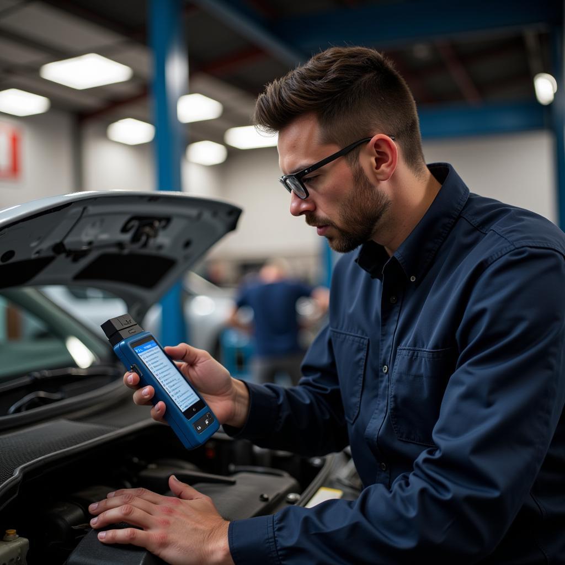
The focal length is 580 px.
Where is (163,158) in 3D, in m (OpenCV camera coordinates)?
(-0.80, -0.83, 3.93)

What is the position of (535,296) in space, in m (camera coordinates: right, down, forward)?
(0.44, 0.02, 1.01)

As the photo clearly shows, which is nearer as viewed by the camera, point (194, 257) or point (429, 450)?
point (429, 450)

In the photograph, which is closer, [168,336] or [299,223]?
[168,336]

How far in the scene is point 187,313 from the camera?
13.7ft

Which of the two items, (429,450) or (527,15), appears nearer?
(429,450)

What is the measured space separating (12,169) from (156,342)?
8.14 m

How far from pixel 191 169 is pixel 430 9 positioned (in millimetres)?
8124

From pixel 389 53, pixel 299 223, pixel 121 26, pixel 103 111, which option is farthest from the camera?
pixel 299 223

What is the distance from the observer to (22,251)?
131cm

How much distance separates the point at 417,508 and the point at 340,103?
822 millimetres

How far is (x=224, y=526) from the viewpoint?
1.08m

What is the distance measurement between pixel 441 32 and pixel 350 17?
83 centimetres

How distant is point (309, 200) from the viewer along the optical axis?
131cm

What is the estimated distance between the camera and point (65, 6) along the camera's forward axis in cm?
600

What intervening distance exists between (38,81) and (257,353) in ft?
18.3

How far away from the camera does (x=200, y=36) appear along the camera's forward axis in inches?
275

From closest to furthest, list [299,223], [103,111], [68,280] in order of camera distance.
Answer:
[68,280], [103,111], [299,223]

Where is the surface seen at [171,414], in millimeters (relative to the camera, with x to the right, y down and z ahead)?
(-235, 278, 1234)

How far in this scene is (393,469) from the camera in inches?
49.5

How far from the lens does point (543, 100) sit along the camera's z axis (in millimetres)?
7574

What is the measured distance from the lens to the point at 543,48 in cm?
800

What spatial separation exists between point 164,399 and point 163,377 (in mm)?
51
